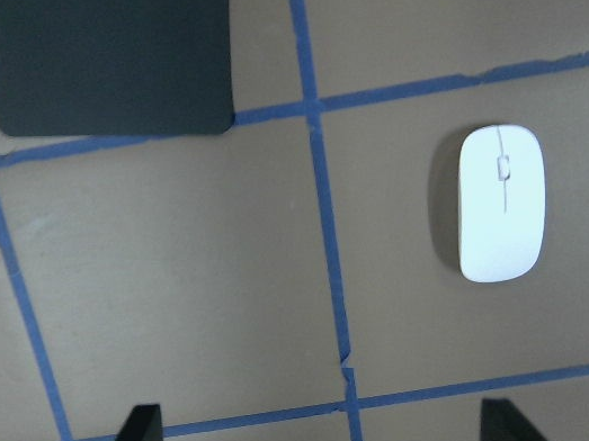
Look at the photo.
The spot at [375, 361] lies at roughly 41.8 cm from the camera.
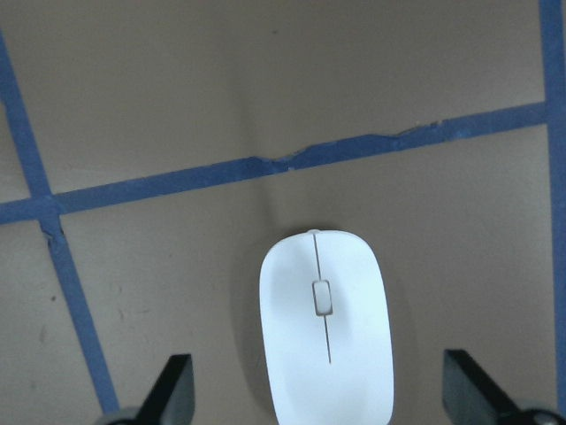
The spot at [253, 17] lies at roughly 17.7 cm from the camera.
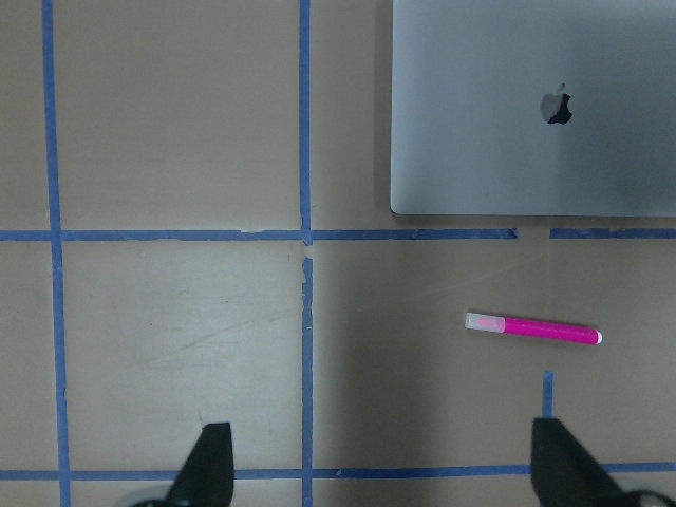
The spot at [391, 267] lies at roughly 47.9 cm from the camera.
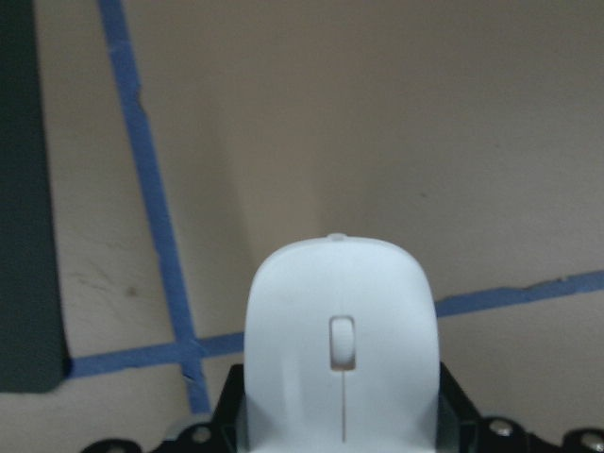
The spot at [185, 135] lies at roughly 19.5 cm from the camera.
